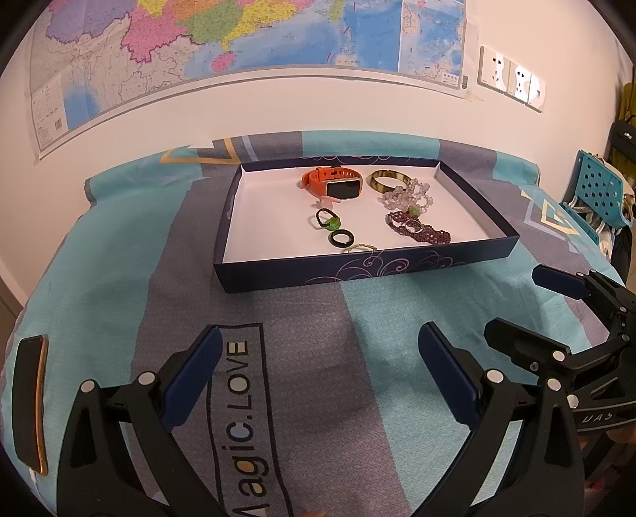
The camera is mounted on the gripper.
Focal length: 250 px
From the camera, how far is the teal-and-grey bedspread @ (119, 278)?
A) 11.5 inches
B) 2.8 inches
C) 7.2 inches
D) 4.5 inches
C
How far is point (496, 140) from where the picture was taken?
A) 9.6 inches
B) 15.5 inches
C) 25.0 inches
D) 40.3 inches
B
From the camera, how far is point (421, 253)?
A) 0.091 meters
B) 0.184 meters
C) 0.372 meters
B
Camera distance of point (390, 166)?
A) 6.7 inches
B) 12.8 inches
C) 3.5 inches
B
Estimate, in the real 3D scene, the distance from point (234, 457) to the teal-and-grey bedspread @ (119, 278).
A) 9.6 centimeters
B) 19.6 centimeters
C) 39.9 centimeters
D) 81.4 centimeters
B
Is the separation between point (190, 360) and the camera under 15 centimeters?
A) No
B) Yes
B
